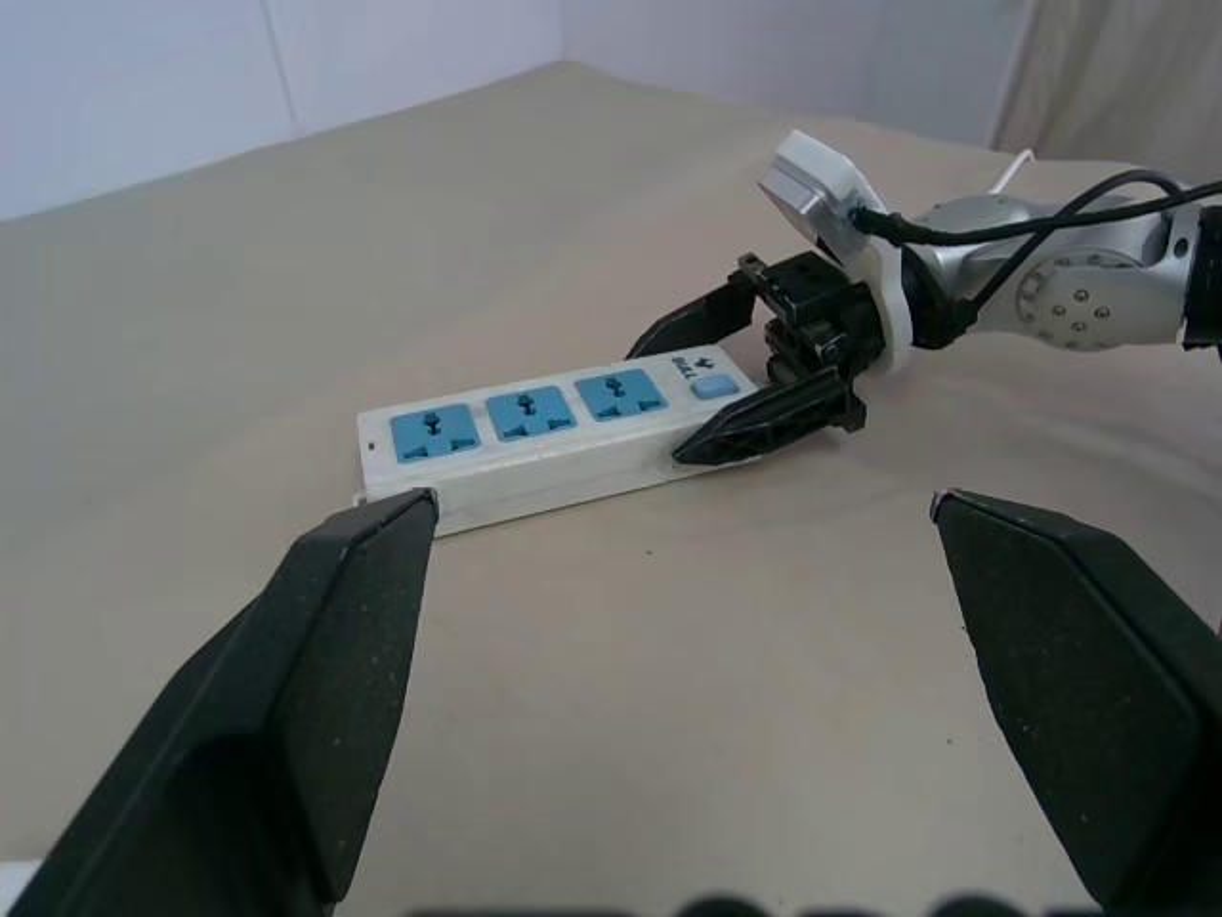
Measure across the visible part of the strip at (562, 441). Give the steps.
Real size ~ 15.2 cm
Opposite edges: (366, 481), (716, 411)
Size in the image = sqrt((716 - 366)**2 + (481 - 411)**2) = 357 px
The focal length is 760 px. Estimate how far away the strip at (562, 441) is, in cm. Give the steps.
Distance = focal length * real size / size in the image = 760 * 15.2 / 357 = 32.4 cm
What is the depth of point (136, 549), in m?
0.32
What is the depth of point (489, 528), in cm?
32.2
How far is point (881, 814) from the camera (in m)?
0.23
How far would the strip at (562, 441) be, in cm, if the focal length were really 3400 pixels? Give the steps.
Distance = focal length * real size / size in the image = 3400 * 15.2 / 357 = 144.8 cm
